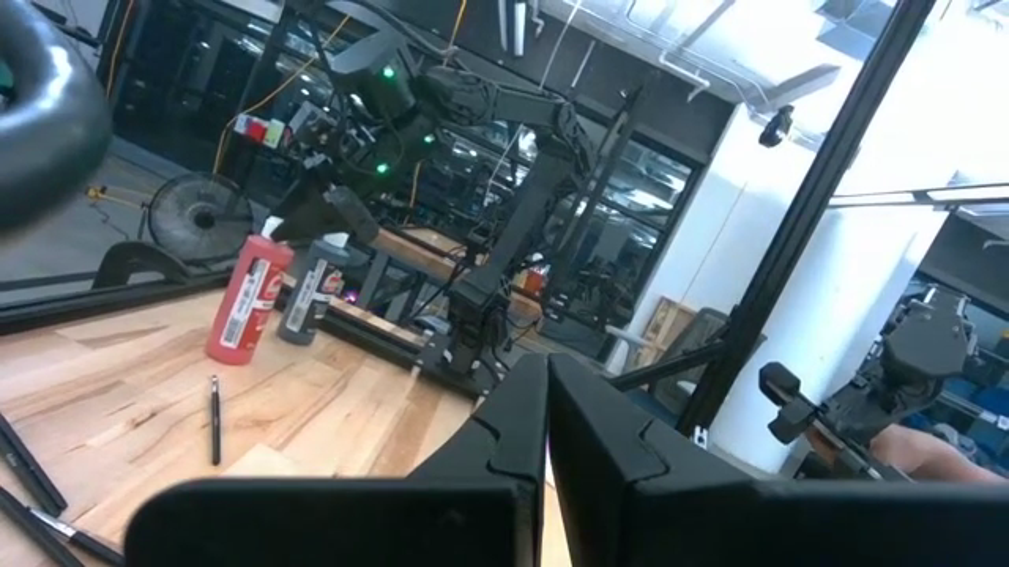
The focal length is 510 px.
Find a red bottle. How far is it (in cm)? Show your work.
Position in the image: (264, 259)
Edges: (224, 361), (272, 241)
Size in pixels = sqrt((272 - 224)**2 + (361 - 241)**2) = 129 px
True size ~ 14.2 cm
Depth = focal length * true size / size in pixels = 510 * 14.2 / 129 = 56.1 cm
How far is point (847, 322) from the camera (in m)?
3.518
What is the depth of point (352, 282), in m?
2.617
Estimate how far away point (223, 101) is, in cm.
410.9
